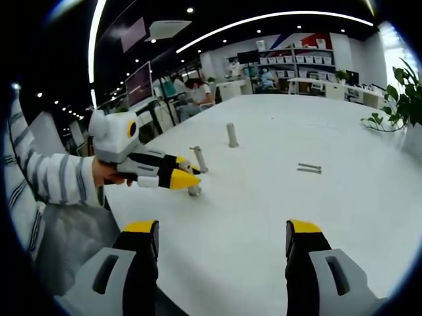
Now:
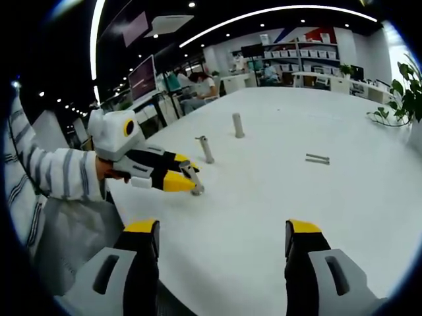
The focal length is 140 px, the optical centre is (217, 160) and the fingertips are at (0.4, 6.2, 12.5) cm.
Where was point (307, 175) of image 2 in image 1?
[300, 182]
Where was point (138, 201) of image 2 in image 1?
[137, 205]
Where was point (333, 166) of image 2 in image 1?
[325, 174]
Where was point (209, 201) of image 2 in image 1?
[206, 206]
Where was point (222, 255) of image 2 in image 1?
[219, 257]
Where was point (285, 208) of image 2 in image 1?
[281, 211]
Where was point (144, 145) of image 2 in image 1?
[144, 148]
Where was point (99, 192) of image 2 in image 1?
[97, 198]
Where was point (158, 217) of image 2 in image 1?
[157, 218]
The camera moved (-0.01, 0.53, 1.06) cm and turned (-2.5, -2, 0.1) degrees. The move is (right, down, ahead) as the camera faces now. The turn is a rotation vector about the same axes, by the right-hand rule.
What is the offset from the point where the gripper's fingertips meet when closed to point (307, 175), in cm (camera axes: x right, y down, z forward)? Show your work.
Match in image 1: (300, 182)
Lens distortion: too large to triangulate
Depth ≈ 20.7 cm
Right of the camera ≈ 15.5 cm
Down from the camera ≈ 2.6 cm
Offset = (right, down, depth) - fingertips = (15.5, 2.6, 20.7) - (0.4, 6.2, 12.5) = (15.1, -3.6, 8.2) cm
Between the fingers? no
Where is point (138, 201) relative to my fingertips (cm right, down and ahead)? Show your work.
Match in image 1: (137, 205)
Lens distortion: too large to triangulate
Depth ≈ 25.8 cm
Right of the camera ≈ -17.1 cm
Down from the camera ≈ 8.9 cm
Offset = (right, down, depth) - fingertips = (-17.1, 8.9, 25.8) - (0.4, 6.2, 12.5) = (-17.5, 2.7, 13.3) cm
Between the fingers? no
